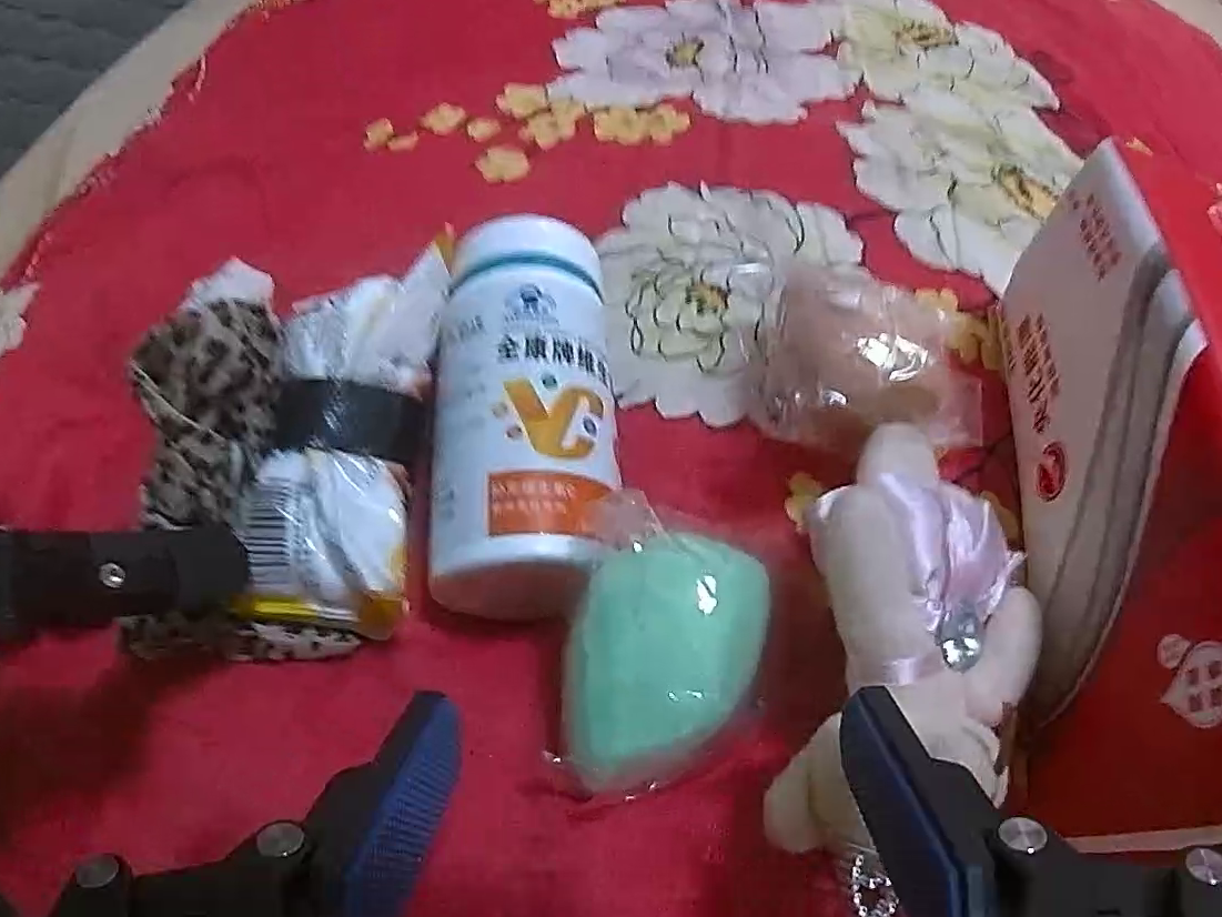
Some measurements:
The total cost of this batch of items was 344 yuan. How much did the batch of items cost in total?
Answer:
344 yuan
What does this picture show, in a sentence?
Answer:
A gripper reaches toward an assortment of small items, including a bottle, a plush toy and wrapped puffs, laid out on a red floral cloth.
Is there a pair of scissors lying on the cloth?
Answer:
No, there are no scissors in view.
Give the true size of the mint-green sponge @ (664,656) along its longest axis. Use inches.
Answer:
around 2.3 in
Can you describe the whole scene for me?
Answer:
Several small items are spread over a red cloth printed with large pale flowers and little yellow blossoms. There is a leopard-print cloth, a white bottle with an orange logo, green and beige puffs in clear wrapping, a pale plush toy with a pink ribbon, and red and white printed packaging on the right. The dark jaws of a gripper with blue pads come in from the bottom edge.
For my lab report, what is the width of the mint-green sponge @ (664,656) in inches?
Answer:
around 1.6 in
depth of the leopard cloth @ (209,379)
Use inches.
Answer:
around 5.9 in
